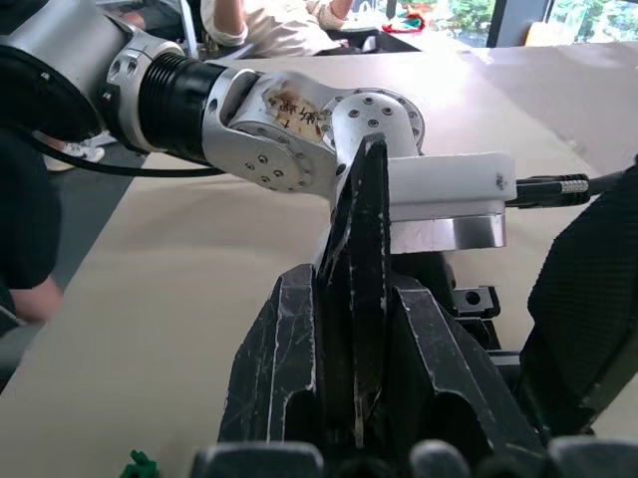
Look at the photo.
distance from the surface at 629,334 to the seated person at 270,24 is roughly 144.6 centimeters
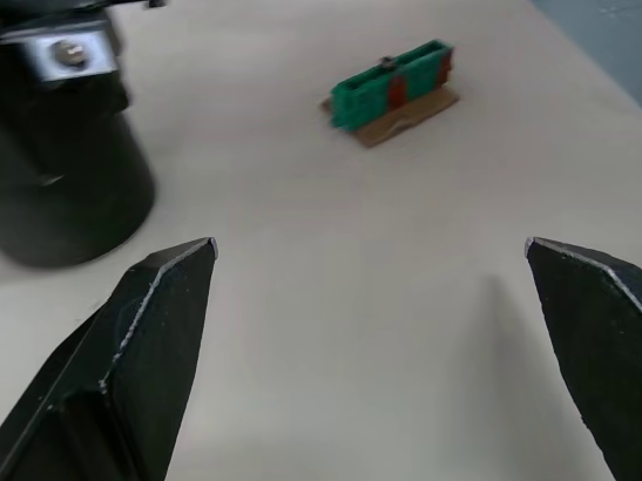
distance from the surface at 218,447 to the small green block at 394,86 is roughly 11.1 centimeters
